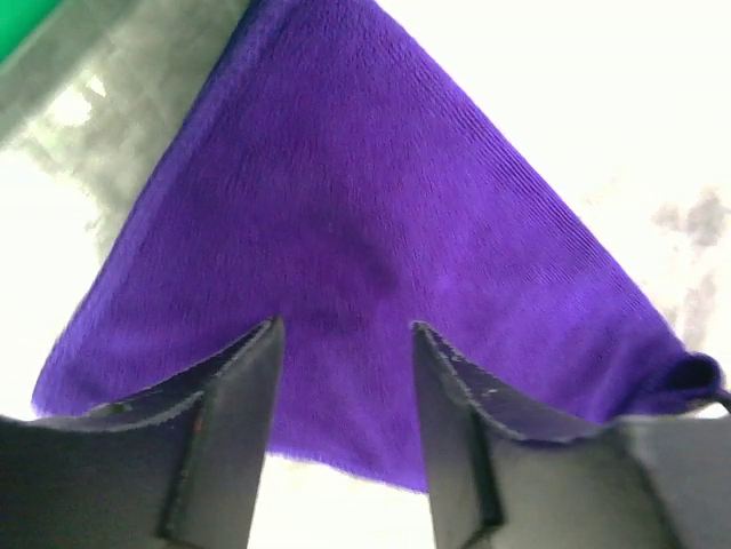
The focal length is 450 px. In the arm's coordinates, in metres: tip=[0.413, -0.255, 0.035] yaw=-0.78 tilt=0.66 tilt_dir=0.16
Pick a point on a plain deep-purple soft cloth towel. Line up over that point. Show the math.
Plain deep-purple soft cloth towel: at (334, 191)
Going straight down, the gripper lands at: (329, 311)
Error right in the picture ≈ 0.002 m
Error up in the picture ≈ 0.044 m
Picture right, in the arm's axes = (cos(yaw), sin(yaw)) = (cos(-0.78), sin(-0.78)) = (0.711, -0.703)
Picture up, in the arm's axes = (-sin(yaw), cos(yaw)) = (0.703, 0.711)
Move = error right · picture right + error up · picture up = 0.002 · (0.711, -0.703) + 0.044 · (0.703, 0.711) = (0.032, 0.030) m
Target = tip + move = (0.413, -0.255) + (0.032, 0.030) = (0.445, -0.225) m
Distance to move = √(0.032² + 0.030²) = 0.044 m
Lined up before the move (within 0.02 m)? 0.044 ≥ 0.02, so no
